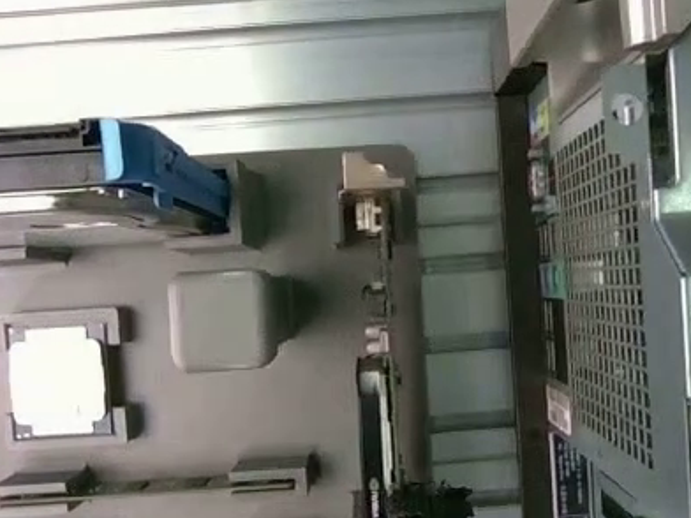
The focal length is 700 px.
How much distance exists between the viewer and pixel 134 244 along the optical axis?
0.338 metres

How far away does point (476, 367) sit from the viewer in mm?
340

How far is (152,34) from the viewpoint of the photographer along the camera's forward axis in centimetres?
35.5

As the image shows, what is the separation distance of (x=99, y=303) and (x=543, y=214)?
214 millimetres

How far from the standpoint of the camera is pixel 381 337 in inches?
10.25

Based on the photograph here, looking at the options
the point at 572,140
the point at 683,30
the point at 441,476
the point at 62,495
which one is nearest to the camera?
the point at 683,30

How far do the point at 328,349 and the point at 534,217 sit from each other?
0.116 meters

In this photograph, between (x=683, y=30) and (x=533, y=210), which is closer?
(x=683, y=30)

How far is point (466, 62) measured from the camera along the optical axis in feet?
1.127

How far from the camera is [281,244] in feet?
1.113

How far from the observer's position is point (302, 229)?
1.112ft

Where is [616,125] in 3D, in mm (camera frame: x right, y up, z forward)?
(75, 37, 189)

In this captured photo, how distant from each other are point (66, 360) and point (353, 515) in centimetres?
15.3

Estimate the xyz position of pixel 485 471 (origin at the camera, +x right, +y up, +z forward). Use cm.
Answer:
(7.0, -10.6, 33.7)

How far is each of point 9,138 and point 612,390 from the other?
20.2cm

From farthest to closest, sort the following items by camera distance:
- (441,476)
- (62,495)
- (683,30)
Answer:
1. (441,476)
2. (62,495)
3. (683,30)

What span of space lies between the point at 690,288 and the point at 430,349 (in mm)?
180

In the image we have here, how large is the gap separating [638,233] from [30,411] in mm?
277

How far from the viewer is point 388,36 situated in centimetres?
34.7

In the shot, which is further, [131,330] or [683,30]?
[131,330]

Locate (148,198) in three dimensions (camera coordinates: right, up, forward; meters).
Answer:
(-0.058, 0.018, 0.213)

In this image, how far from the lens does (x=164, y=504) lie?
1.106ft
